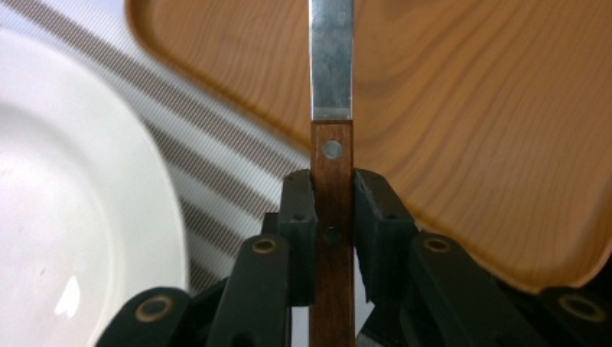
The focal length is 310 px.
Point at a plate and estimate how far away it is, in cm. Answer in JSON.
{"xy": [93, 246], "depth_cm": 14.9}
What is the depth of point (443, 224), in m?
0.156
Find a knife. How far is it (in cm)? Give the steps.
Pixel: (338, 220)
Endpoints: (311, 172), (351, 172)
Apparent size = 351 − 311 = 40 px
Physical size ≈ 1.2 cm
Distance = focal length × physical size / apparent size = 310 × 1.2 / 40 = 9.3 cm
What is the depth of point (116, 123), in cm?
13.2
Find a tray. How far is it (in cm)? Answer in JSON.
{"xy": [482, 86], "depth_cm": 16.5}
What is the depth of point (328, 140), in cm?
9.3
